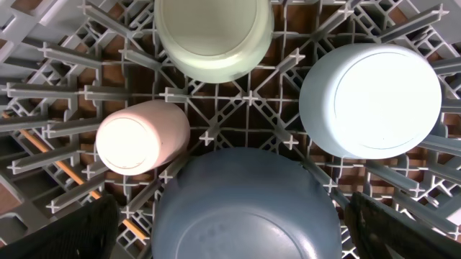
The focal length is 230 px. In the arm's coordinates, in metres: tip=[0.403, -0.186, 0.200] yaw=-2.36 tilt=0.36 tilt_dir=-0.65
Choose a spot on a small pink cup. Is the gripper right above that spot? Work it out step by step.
Small pink cup: at (142, 135)
Where the gripper would land: (236, 154)
Error right in the image ~ -0.077 m
Error up in the image ~ 0.020 m
Image right, in the arm's axes = (cos(yaw), sin(yaw)) = (cos(-2.36), sin(-2.36)) = (-0.710, -0.704)
Image up, in the arm's axes = (-sin(yaw), cos(yaw)) = (0.704, -0.710)
Move = error right * image right + error up * image up = -0.077 * (-0.710, -0.704) + 0.020 * (0.704, -0.710) = (0.069, 0.040) m
New position = tip + move = (0.403, -0.186) + (0.069, 0.040) = (0.472, -0.146) m
Length of the move = sqrt(0.069**2 + 0.040**2) = 0.080 m
Lined up (within 0.02 m)? 0.080 >= 0.02, so no
